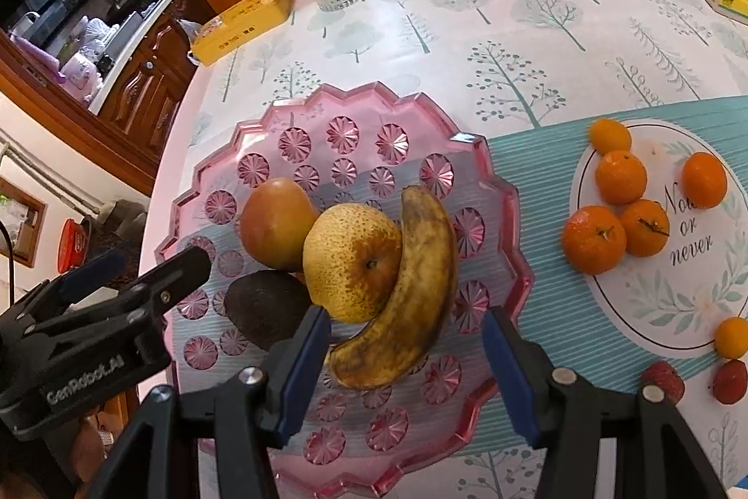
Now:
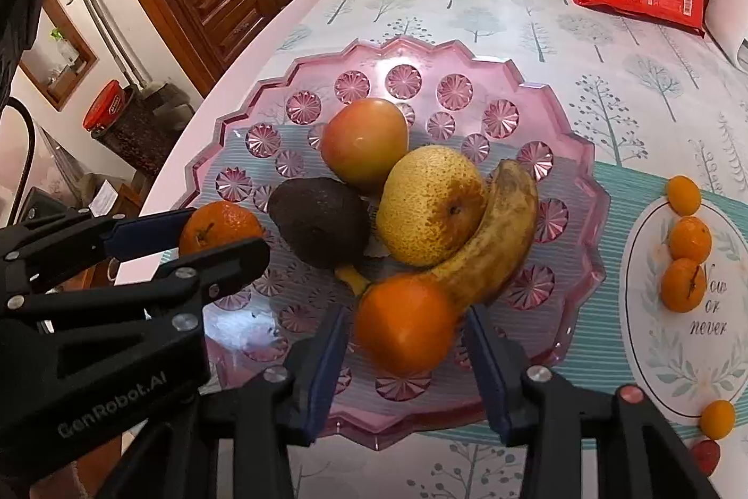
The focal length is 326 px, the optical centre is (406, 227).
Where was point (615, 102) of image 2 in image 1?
[514, 60]
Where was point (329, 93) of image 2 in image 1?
[235, 185]
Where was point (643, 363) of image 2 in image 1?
[629, 317]
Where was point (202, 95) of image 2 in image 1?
[152, 199]
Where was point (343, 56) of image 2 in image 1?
[233, 145]
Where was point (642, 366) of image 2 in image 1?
[630, 321]
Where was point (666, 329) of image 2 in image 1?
[644, 274]
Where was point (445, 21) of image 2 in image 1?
[324, 54]
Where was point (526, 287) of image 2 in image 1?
[466, 308]
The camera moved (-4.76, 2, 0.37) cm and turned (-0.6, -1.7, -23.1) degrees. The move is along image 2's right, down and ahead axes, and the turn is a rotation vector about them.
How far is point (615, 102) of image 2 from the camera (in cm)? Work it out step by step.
In image 1: (514, 60)
Lens distortion: too large to triangulate
Estimated depth ≈ 27.3 cm
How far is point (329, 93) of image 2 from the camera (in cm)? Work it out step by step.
In image 1: (235, 185)
Lens distortion: too large to triangulate
Estimated depth ≈ 24.8 cm
